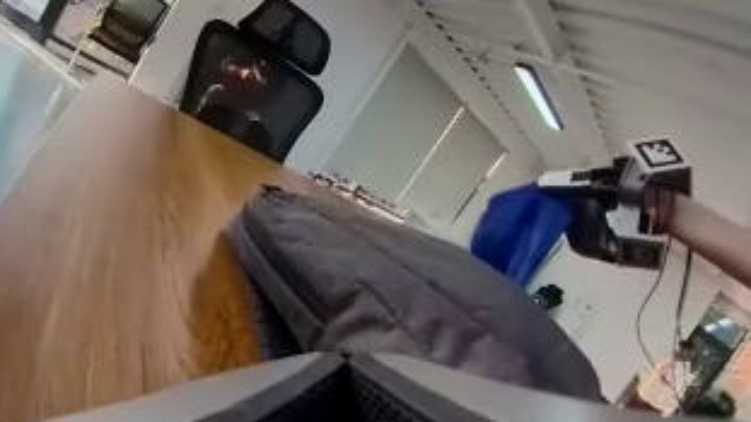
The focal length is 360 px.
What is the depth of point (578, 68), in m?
2.751
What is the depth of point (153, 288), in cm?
27.0
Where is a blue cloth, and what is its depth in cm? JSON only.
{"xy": [520, 227], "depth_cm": 46.2}
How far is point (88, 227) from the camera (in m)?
0.277
